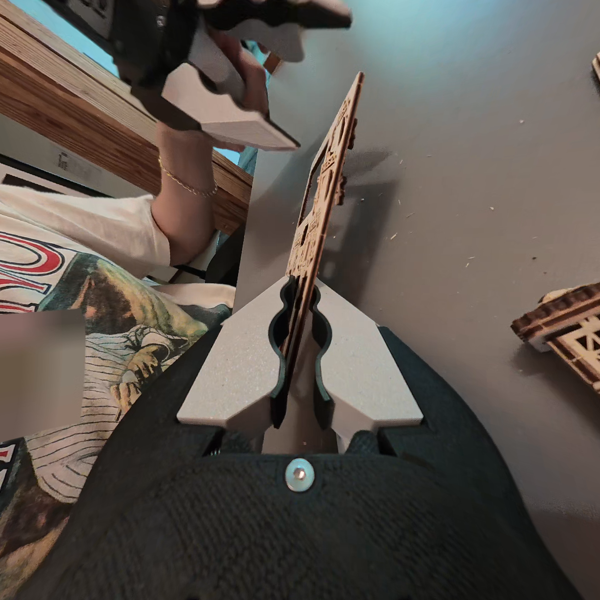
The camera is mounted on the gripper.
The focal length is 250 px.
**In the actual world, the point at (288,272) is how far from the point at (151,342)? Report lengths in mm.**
207 mm

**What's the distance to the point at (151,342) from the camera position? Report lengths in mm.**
287 mm

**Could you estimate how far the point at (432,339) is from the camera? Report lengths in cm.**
11 cm

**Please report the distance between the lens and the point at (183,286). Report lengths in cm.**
40 cm

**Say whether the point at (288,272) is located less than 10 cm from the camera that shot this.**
no

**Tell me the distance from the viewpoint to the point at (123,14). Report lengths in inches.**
7 in

